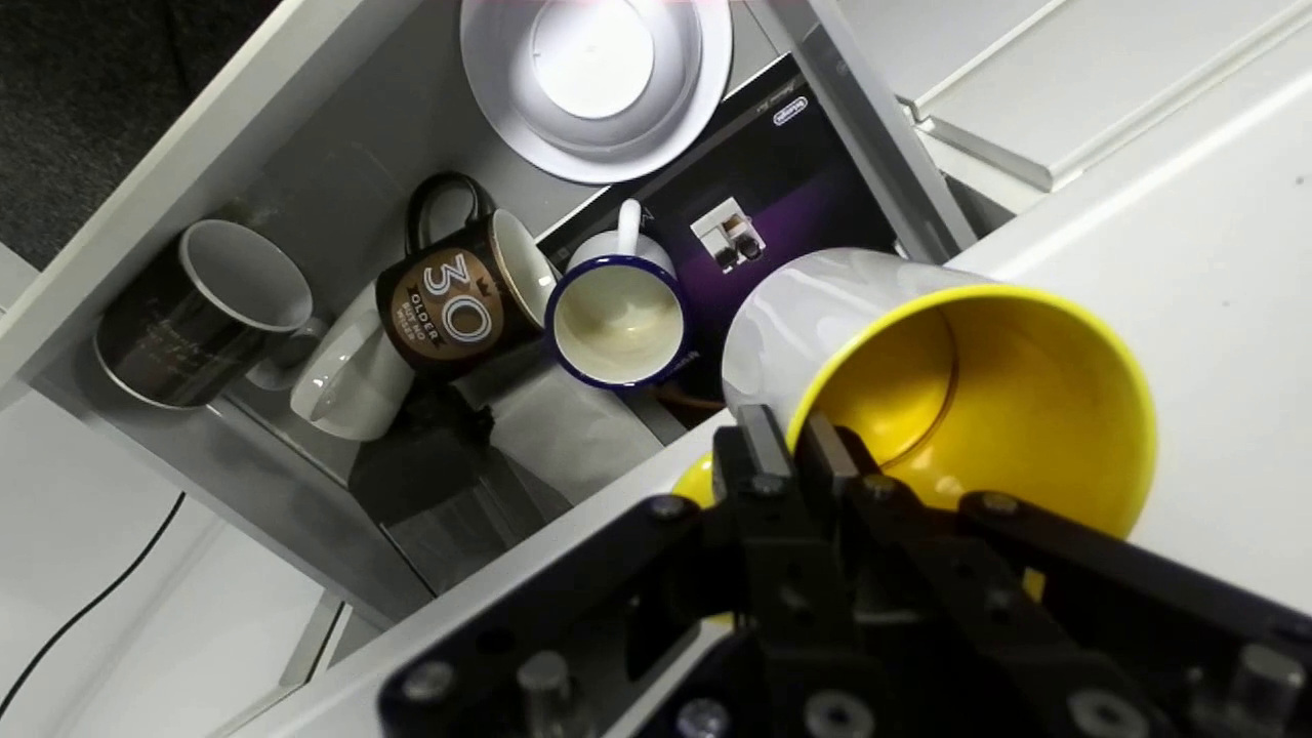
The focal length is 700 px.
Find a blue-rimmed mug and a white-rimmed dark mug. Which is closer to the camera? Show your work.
Blue-rimmed mug: at (617, 321), depth ≈ 52.2 cm
White-rimmed dark mug: at (216, 303), depth ≈ 42.2 cm
Comparison: 42.2 < 52.2
Closer to the camera: white-rimmed dark mug
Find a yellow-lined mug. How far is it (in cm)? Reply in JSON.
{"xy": [986, 387], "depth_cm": 21.0}
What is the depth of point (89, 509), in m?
1.031
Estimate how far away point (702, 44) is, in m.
0.433
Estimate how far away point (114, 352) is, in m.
0.444
